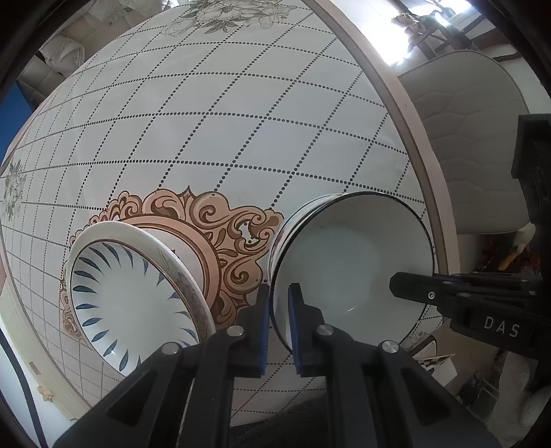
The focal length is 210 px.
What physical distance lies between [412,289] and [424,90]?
0.441 metres

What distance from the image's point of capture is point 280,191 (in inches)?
8.07

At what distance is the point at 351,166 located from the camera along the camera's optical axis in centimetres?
20.9

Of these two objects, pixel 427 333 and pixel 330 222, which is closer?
pixel 330 222

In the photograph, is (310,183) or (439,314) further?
(439,314)

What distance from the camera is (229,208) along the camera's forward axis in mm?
202

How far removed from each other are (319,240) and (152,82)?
26.3 cm

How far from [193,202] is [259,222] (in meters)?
0.070

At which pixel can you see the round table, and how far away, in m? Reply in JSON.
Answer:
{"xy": [206, 120], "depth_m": 0.188}

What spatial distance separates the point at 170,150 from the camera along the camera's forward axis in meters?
0.187

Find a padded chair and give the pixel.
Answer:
[482, 137]

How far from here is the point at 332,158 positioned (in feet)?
0.677

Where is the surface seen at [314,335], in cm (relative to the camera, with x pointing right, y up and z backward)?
(1.5, -4.0, -7.5)

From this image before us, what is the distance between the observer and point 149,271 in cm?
16.9

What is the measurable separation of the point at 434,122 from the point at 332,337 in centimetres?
49.3

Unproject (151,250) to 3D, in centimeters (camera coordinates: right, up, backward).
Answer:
(-10.4, -1.4, -15.1)

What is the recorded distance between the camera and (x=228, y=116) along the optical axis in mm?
190

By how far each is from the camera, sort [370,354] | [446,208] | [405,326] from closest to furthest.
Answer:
[370,354]
[405,326]
[446,208]

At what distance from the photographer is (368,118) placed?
20.5 centimetres
